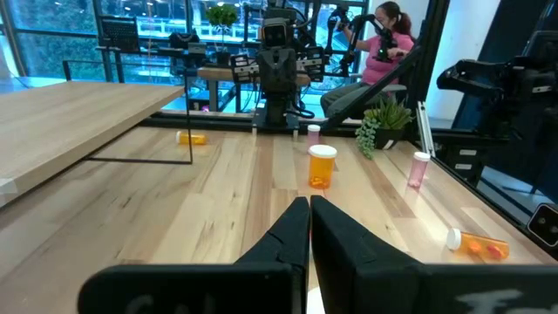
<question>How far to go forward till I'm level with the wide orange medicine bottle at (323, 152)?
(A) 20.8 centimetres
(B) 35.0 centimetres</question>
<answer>(B) 35.0 centimetres</answer>
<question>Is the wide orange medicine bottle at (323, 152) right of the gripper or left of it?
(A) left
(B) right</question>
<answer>(B) right</answer>
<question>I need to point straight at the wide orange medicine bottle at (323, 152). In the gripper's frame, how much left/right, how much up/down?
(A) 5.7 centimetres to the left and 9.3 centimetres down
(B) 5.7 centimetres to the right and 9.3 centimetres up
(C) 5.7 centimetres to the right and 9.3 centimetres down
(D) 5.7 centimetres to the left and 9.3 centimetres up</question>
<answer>(C) 5.7 centimetres to the right and 9.3 centimetres down</answer>
